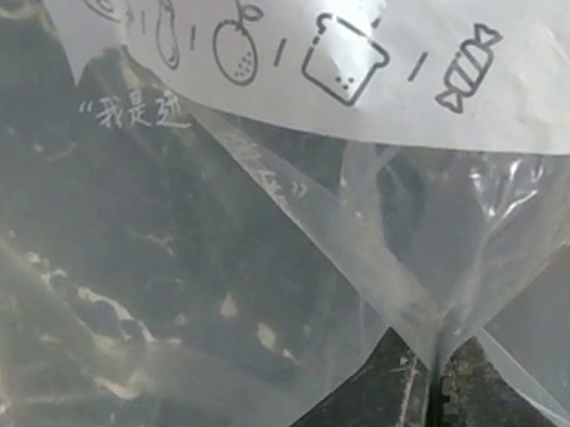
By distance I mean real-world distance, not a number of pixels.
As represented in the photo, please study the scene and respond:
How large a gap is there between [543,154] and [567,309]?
1.984 ft

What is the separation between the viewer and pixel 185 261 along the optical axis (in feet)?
1.391

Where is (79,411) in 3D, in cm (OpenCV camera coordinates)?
(-8.7, 8.7, 36.7)

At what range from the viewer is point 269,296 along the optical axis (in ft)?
1.466

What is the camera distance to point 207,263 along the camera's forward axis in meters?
0.430

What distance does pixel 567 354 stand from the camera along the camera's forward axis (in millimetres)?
673

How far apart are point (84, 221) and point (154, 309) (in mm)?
53

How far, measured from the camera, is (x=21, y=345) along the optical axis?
0.360m

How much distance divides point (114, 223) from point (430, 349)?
1.002ft

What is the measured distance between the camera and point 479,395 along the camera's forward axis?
0.312 ft

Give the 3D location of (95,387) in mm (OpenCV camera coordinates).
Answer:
(-82, 78, 375)

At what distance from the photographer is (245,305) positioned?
43.7cm

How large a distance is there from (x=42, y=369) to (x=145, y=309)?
0.057 metres

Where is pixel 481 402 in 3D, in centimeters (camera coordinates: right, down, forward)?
(2.4, 2.3, 9.3)

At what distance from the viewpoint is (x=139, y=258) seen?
40.7 centimetres

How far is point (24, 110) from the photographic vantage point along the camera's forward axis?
1.276ft
